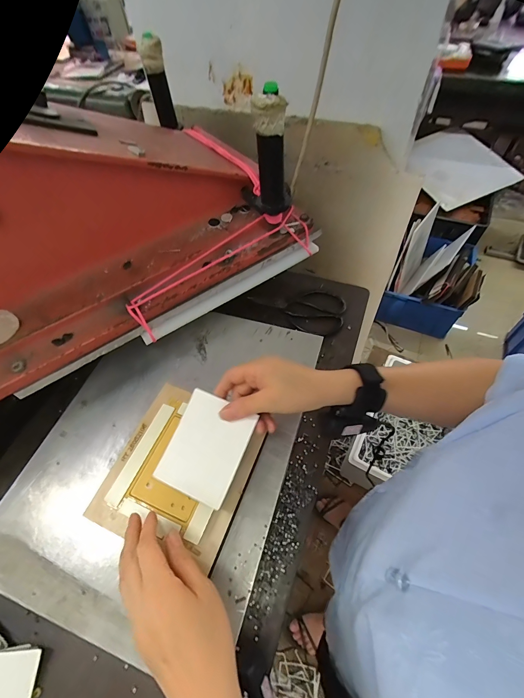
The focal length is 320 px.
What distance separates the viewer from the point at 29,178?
0.35 m

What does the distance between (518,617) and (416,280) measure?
209.7 cm

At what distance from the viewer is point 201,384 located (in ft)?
1.52

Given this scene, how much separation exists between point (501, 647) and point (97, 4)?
2.67 m

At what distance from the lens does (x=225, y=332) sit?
0.51 m

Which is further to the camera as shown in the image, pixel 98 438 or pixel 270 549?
pixel 98 438

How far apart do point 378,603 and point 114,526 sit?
27.3 centimetres

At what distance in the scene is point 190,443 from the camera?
36.3cm

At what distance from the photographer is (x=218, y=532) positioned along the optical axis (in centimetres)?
34.2

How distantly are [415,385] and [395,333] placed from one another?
5.194 ft

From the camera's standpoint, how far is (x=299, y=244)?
50.7 centimetres

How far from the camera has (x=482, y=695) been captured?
165 millimetres

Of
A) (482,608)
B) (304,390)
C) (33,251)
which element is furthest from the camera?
(33,251)

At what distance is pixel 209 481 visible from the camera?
0.35 m

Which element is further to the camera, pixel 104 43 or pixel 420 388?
pixel 104 43

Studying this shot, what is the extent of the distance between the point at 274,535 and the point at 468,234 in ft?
7.05

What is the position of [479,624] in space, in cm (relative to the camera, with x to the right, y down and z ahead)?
(12.6, 15.9, 18.3)

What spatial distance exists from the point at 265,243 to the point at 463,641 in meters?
0.46

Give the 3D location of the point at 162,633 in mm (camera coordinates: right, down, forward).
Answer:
(-76, 216, 241)

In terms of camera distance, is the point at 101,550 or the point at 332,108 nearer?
the point at 101,550

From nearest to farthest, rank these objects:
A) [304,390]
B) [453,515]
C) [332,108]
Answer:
[453,515]
[304,390]
[332,108]

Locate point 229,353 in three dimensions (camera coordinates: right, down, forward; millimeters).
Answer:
(-49, 6, 489)

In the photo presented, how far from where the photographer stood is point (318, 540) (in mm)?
1144
